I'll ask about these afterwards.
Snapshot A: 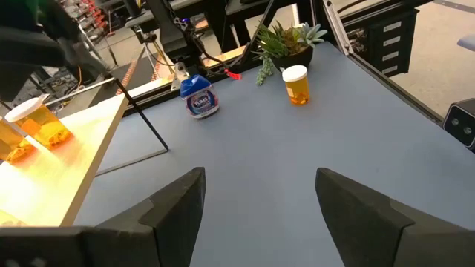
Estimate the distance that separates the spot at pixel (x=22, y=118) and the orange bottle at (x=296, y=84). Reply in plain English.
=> The distance of the spot at pixel (x=22, y=118) from the orange bottle at (x=296, y=84) is about 42.3 cm.
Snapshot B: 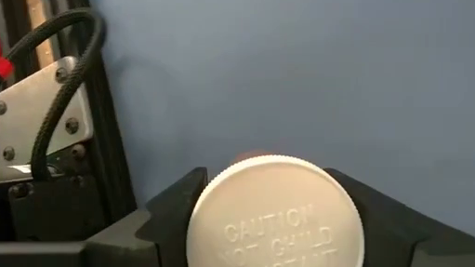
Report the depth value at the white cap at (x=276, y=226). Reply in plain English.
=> From the viewpoint of this photo, the white cap at (x=276, y=226) is 7.8 cm away.
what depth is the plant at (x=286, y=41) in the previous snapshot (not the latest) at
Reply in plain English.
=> Measured from the camera, the plant at (x=286, y=41) in the previous snapshot (not the latest) is 51.2 cm away.
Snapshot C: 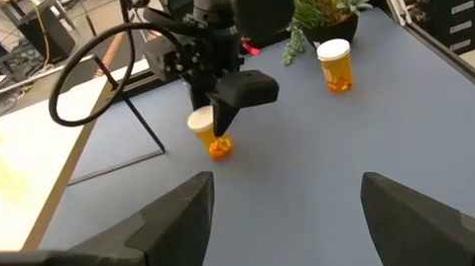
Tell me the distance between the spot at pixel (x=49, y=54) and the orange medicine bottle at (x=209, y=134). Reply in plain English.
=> Straight-line distance, the spot at pixel (x=49, y=54) to the orange medicine bottle at (x=209, y=134): 388.6 cm.
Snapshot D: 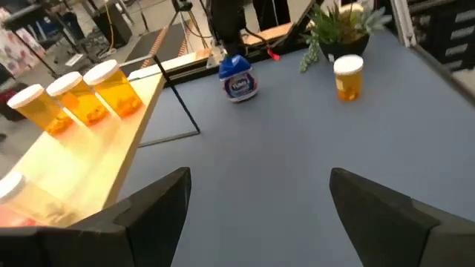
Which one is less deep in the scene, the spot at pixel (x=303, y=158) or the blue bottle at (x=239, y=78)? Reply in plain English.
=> In the comparison between the spot at pixel (x=303, y=158) and the blue bottle at (x=239, y=78), the closer to the camera is the spot at pixel (x=303, y=158).
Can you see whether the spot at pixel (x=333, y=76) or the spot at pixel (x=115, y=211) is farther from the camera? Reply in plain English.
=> Depth comparison of the spot at pixel (x=333, y=76) and the spot at pixel (x=115, y=211): the farther is the spot at pixel (x=333, y=76).
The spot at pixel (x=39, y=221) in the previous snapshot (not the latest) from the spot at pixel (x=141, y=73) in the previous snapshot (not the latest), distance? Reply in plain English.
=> The actual distance between the spot at pixel (x=39, y=221) in the previous snapshot (not the latest) and the spot at pixel (x=141, y=73) in the previous snapshot (not the latest) is close to 51.5 cm.
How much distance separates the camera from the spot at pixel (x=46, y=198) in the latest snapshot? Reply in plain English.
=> Along the camera's viewing axis, the spot at pixel (x=46, y=198) in the latest snapshot is 20.4 cm out.
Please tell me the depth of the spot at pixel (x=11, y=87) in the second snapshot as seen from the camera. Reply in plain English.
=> The camera sees the spot at pixel (x=11, y=87) in the second snapshot at a depth of 18.5 cm.
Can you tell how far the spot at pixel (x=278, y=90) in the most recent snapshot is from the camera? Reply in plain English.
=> The depth of the spot at pixel (x=278, y=90) in the most recent snapshot is 51.3 cm.
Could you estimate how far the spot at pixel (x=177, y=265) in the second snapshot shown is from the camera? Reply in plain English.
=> Relative to the camera, the spot at pixel (x=177, y=265) in the second snapshot shown sits at a depth of 6.8 cm.
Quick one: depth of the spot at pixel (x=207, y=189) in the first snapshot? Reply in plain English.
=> Measured from the camera, the spot at pixel (x=207, y=189) in the first snapshot is 39.1 cm away.
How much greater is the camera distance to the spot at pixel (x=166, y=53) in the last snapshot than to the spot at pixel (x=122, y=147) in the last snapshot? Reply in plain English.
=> The depth gap between the spot at pixel (x=122, y=147) in the last snapshot and the farther spot at pixel (x=166, y=53) in the last snapshot is 253.4 cm.
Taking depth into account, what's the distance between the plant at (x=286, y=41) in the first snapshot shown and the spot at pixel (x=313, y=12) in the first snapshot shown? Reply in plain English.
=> The plant at (x=286, y=41) in the first snapshot shown and the spot at pixel (x=313, y=12) in the first snapshot shown are 16.5 cm apart.
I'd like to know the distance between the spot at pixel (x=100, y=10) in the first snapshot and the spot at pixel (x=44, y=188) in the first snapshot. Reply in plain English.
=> In the real scene, the spot at pixel (x=100, y=10) in the first snapshot and the spot at pixel (x=44, y=188) in the first snapshot are separated by 488.4 cm, point to point.
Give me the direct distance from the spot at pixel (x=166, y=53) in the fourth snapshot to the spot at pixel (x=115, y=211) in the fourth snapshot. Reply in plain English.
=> A string stretched from the spot at pixel (x=166, y=53) in the fourth snapshot to the spot at pixel (x=115, y=211) in the fourth snapshot would measure 304.5 cm.
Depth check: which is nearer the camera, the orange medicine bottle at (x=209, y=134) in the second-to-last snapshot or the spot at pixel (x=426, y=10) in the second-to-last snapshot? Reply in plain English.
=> Comparing the orange medicine bottle at (x=209, y=134) in the second-to-last snapshot and the spot at pixel (x=426, y=10) in the second-to-last snapshot, the smaller distance from the camera belongs to the orange medicine bottle at (x=209, y=134) in the second-to-last snapshot.
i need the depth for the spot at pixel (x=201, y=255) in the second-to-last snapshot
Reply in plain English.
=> The spot at pixel (x=201, y=255) in the second-to-last snapshot lies at roughly 9.1 cm from the camera.
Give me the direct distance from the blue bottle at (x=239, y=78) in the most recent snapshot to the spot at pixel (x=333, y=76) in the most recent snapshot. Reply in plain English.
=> The 3D distance between the blue bottle at (x=239, y=78) in the most recent snapshot and the spot at pixel (x=333, y=76) in the most recent snapshot comes to 19.2 cm.
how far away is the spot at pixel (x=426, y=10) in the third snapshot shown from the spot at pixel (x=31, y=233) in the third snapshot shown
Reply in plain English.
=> The segment joining the spot at pixel (x=31, y=233) in the third snapshot shown and the spot at pixel (x=426, y=10) in the third snapshot shown has a length of 74.3 cm.
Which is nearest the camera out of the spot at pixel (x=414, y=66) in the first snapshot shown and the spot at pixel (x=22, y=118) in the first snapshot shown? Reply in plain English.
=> The nearer to the camera, of the spot at pixel (x=414, y=66) in the first snapshot shown and the spot at pixel (x=22, y=118) in the first snapshot shown, is the spot at pixel (x=22, y=118) in the first snapshot shown.
